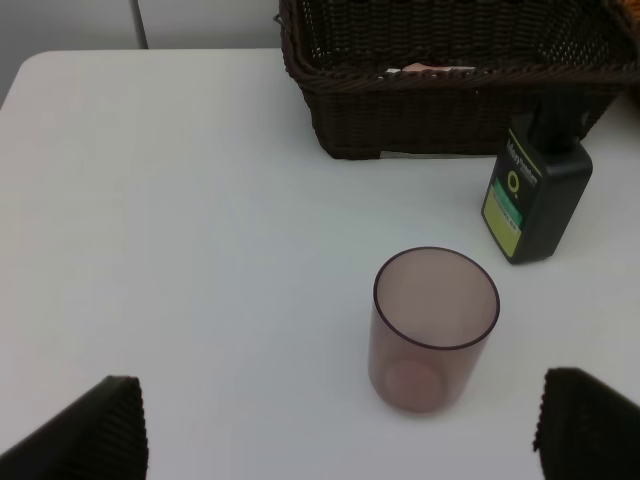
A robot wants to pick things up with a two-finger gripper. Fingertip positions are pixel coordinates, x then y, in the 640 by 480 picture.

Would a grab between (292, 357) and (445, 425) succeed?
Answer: No

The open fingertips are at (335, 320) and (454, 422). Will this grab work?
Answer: No

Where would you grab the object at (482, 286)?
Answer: [[354, 299], [507, 345]]

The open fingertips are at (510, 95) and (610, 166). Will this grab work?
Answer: Yes

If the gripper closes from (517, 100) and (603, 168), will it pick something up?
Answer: Yes

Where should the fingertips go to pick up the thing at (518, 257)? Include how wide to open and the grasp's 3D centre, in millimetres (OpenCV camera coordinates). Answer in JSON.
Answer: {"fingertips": [[497, 128], [611, 143]], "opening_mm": 72, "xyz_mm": [149, -71, 399]}

